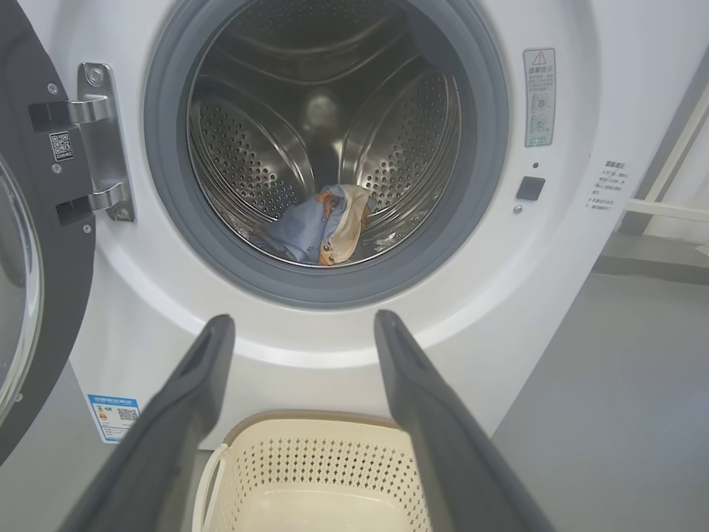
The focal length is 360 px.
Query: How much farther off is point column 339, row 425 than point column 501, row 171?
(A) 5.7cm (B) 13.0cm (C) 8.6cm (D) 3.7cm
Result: (B) 13.0cm
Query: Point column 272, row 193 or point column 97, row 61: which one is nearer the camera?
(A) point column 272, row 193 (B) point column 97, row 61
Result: (B) point column 97, row 61
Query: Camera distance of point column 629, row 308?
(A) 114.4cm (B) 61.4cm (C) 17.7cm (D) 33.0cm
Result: (A) 114.4cm
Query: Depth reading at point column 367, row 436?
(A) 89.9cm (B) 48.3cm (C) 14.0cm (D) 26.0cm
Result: (B) 48.3cm
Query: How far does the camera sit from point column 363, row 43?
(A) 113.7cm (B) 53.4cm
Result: (B) 53.4cm
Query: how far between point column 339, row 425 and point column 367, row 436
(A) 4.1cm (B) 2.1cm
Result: (A) 4.1cm
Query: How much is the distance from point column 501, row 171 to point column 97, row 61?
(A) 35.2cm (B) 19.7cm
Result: (A) 35.2cm
